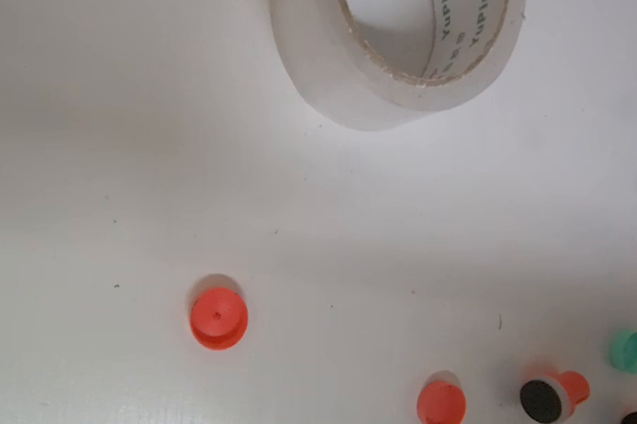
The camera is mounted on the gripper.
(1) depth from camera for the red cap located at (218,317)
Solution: 21.4 cm
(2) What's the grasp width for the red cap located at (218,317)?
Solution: 2.7 cm
